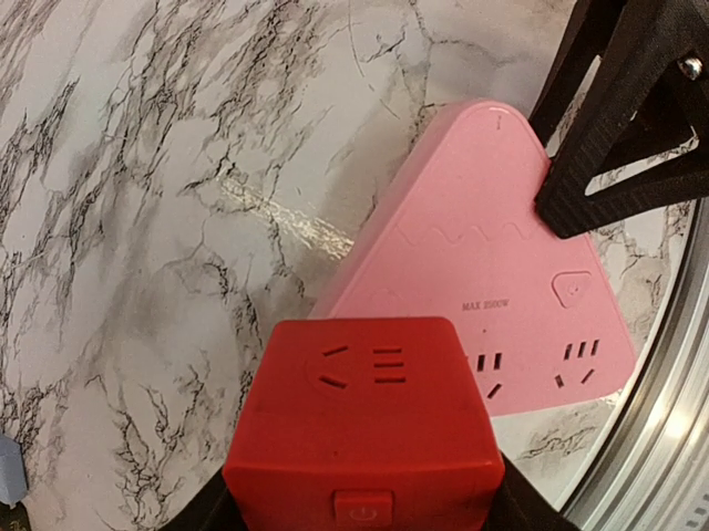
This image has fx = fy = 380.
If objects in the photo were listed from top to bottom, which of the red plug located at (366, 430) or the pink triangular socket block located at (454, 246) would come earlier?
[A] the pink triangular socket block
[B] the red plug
[A]
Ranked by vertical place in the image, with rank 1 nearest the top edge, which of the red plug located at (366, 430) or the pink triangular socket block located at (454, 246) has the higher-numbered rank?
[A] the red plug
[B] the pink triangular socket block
[A]
